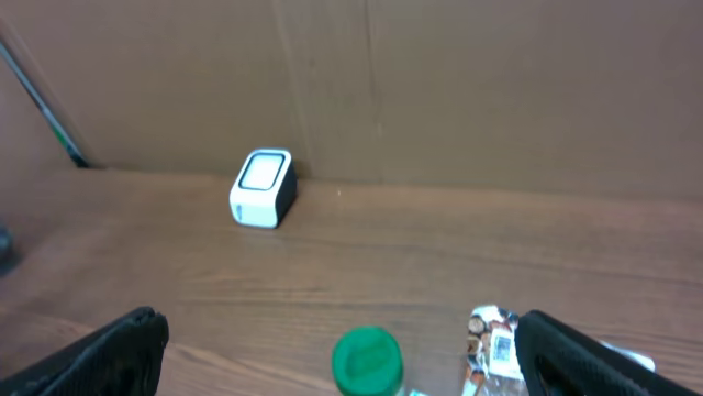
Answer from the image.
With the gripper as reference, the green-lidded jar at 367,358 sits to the right.
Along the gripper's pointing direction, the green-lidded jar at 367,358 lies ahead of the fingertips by 16.5 cm.
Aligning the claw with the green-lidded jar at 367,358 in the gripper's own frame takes 1.7 cm to the right and 20.0 cm down.
